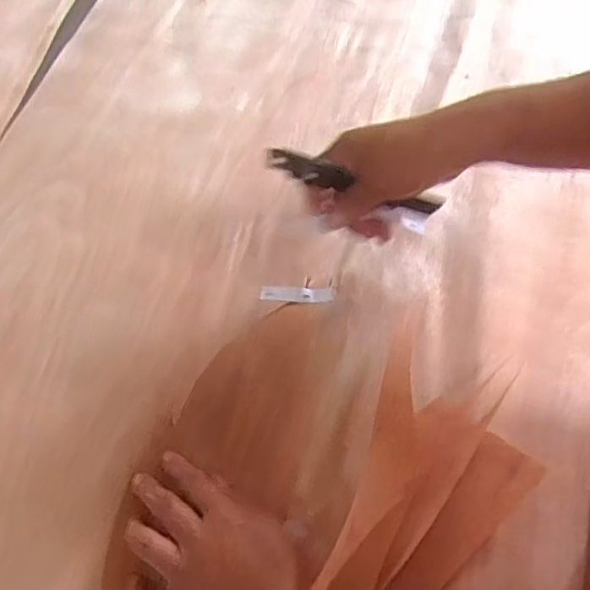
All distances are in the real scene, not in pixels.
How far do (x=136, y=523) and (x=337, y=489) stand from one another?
0.475 ft

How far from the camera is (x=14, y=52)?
62.1 centimetres

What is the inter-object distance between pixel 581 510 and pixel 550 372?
0.11 metres

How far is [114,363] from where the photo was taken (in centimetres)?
45.3

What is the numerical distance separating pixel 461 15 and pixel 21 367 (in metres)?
0.62

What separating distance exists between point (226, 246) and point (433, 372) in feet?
0.70

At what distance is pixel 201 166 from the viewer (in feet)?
1.82

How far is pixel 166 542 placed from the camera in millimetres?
359

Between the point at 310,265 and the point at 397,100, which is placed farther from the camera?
the point at 397,100

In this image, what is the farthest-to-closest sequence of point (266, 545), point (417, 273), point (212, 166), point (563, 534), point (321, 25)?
point (321, 25), point (212, 166), point (417, 273), point (563, 534), point (266, 545)

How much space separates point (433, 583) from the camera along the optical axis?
0.38m

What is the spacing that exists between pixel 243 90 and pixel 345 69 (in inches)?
4.60

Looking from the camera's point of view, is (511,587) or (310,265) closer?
(511,587)

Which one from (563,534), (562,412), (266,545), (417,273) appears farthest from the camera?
(417,273)

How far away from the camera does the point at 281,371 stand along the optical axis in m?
0.45

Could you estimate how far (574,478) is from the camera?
1.370ft

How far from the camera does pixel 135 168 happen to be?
547 mm

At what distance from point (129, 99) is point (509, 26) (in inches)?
18.09

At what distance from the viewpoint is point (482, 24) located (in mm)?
664

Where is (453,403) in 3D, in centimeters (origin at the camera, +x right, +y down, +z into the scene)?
(12.5, 8.6, 43.8)

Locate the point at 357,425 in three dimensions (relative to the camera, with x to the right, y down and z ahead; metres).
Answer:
(0.049, 0.104, 0.441)

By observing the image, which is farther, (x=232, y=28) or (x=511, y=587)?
(x=232, y=28)

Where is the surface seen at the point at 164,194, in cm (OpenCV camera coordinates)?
(-12.6, -9.7, 53.4)
